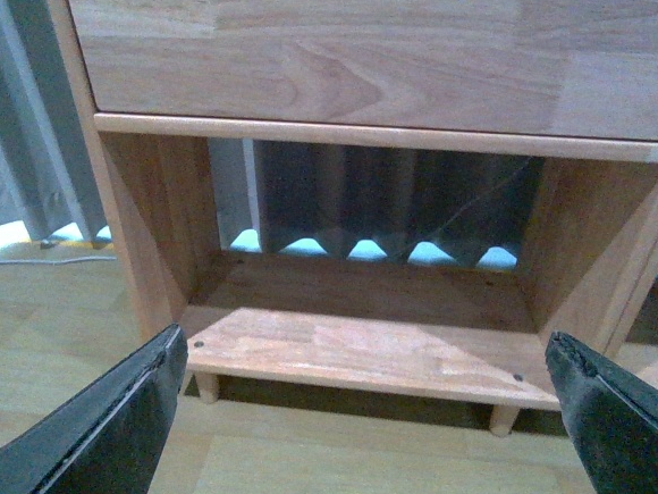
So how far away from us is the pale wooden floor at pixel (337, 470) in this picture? 653mm
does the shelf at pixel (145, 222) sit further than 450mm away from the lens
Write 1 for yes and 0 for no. 1
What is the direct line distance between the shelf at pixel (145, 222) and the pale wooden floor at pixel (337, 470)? 439mm
